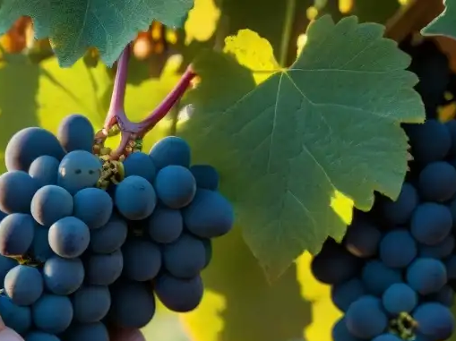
Tell me the distance from the camera to the green leaf at (305, 132). Give it in centimeters. Number only. 62.9
Find which of the spot at pixel (234, 332) and the spot at pixel (135, 180) lies farther from the camera. spot at pixel (234, 332)
What's the distance to the bunch of dark grapes at (61, 283) from the camera position, in centimeters? Number only. 61.7
What's the camera's distance to the spot at pixel (289, 201), in centimeters? Number only. 62.8
depth from camera for the spot at pixel (438, 67)
Give it in centimeters. Number only. 68.0
So how far is the green leaf at (305, 132) from the bunch of dark grapes at (61, 283), in centimeters? Number only. 12.1
